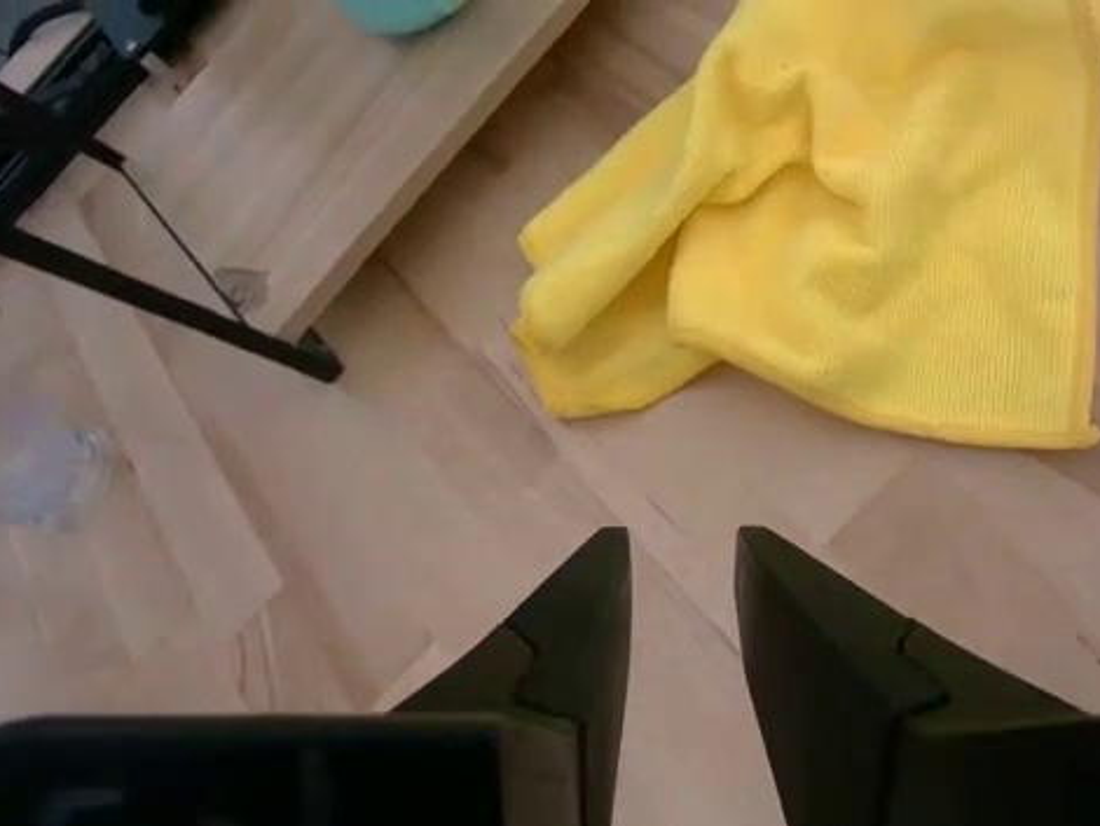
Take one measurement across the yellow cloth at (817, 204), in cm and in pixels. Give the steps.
Physical span ≈ 20.8 cm
Edge pixels: (567, 188), (1097, 224)
Apparent span = √((1097 − 567)² + (224 − 188)²) = 531 px
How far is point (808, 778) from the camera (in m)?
0.080
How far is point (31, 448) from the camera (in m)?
0.459
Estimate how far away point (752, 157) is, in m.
0.286
